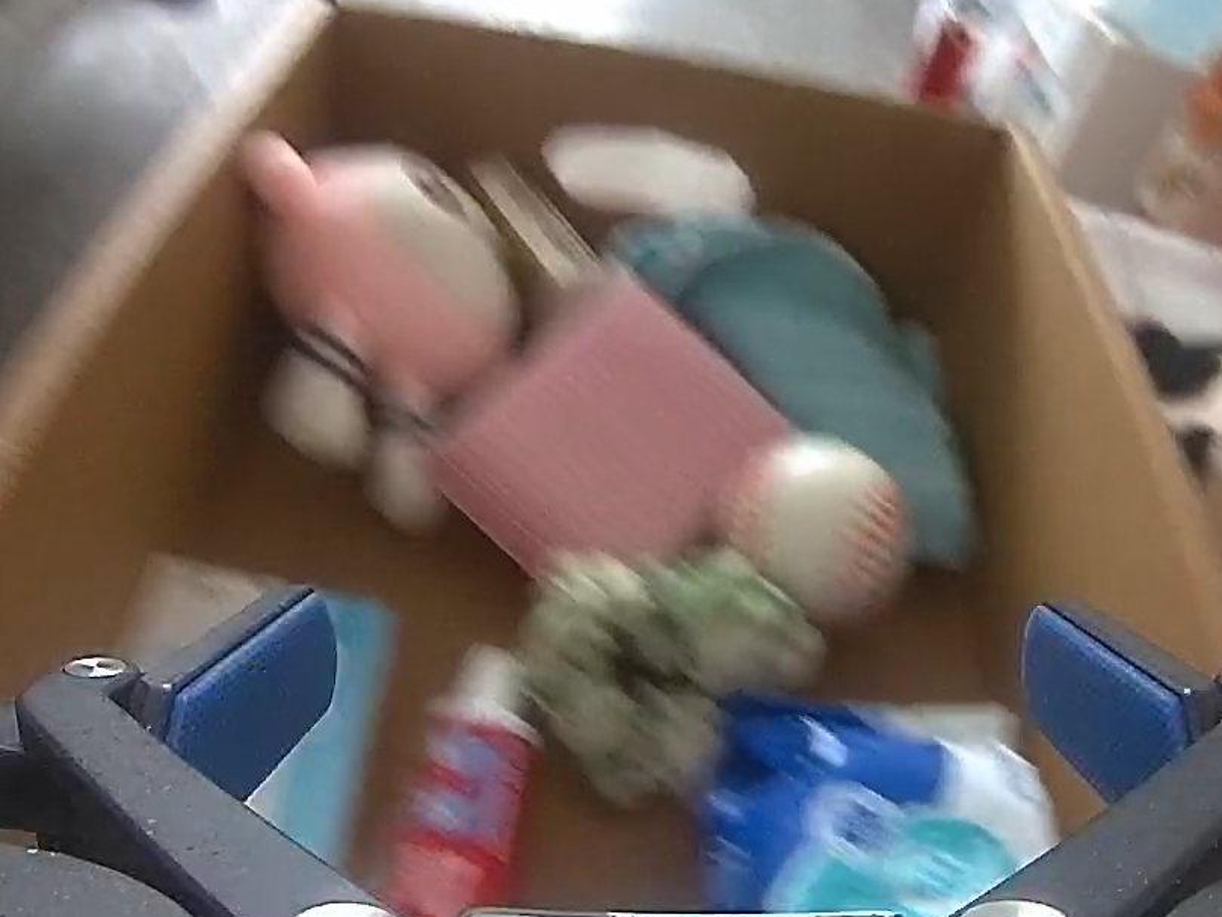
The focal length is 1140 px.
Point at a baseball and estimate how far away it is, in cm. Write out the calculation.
Location: (836, 523)
Edges: (752, 461), (895, 586)
Apparent size = √((895 − 752)² + (586 − 461)²) = 190 px
Physical size ≈ 6.0 cm
Depth = focal length × physical size ÷ apparent size = 1140 × 6.0 ÷ 190 = 36.0 cm
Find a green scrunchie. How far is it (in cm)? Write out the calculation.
Location: (660, 641)
Edges: (560, 746), (748, 558)
Apparent size = √((748 − 560)² + (746 − 558)²) = 266 px
Physical size ≈ 7.4 cm
Depth = focal length × physical size ÷ apparent size = 1140 × 7.4 ÷ 266 = 31.7 cm
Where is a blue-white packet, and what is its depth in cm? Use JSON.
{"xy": [828, 793], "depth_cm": 25.7}
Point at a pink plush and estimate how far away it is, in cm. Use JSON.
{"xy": [390, 281], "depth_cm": 35.3}
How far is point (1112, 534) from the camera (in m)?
0.293
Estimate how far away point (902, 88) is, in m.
1.765
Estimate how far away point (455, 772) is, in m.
0.274
